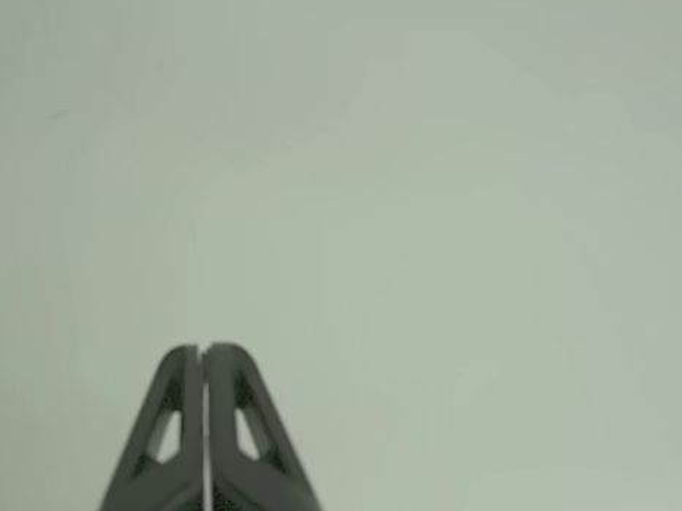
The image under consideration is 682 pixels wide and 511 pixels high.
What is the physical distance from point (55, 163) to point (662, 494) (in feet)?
2.489

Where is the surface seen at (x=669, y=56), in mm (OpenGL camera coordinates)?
(257, 158, -648)

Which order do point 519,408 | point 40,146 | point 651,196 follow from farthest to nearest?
point 519,408 > point 651,196 > point 40,146

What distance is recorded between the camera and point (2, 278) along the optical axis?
641 millimetres

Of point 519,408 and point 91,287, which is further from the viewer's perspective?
point 519,408

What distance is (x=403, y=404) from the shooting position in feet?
2.541

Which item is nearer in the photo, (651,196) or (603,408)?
(651,196)

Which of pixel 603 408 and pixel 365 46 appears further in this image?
pixel 603 408

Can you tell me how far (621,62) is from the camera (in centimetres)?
64.5

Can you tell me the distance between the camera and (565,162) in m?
0.678

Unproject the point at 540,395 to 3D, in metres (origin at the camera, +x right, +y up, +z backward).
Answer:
(0.202, -0.148, -0.794)

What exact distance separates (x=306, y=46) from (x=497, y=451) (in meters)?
0.486

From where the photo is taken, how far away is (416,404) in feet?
2.549

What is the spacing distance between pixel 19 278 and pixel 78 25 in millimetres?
243

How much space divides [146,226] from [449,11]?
12.11 inches

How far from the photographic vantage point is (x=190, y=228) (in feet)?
2.136

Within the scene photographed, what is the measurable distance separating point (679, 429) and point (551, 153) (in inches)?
14.47

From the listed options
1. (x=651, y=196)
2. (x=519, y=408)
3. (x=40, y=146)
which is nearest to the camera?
(x=40, y=146)

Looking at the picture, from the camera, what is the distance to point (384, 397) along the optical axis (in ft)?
2.519

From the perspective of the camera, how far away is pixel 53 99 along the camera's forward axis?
0.579 metres

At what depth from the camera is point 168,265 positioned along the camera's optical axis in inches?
26.13

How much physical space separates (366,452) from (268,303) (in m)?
0.222

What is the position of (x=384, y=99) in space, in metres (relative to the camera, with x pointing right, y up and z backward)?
(0.033, 0.129, -0.628)
